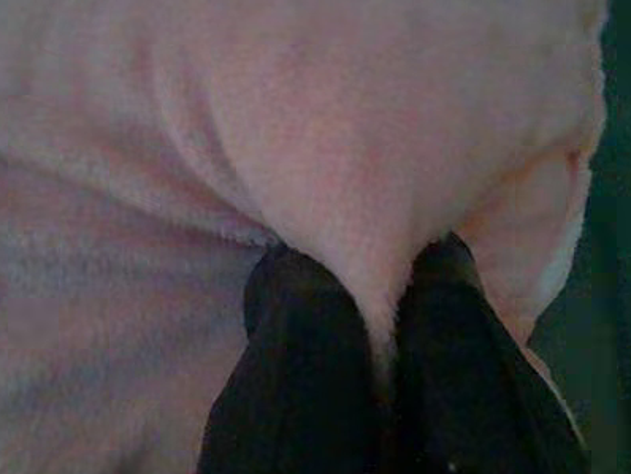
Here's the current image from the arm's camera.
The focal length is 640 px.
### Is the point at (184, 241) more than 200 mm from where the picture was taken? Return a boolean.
False

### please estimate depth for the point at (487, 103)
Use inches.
3.8 in.

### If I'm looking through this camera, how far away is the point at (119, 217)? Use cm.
9.8 cm.

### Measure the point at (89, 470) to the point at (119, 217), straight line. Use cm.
3.7 cm.

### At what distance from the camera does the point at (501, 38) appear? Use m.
0.112 m.

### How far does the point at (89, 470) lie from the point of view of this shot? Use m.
0.078 m.

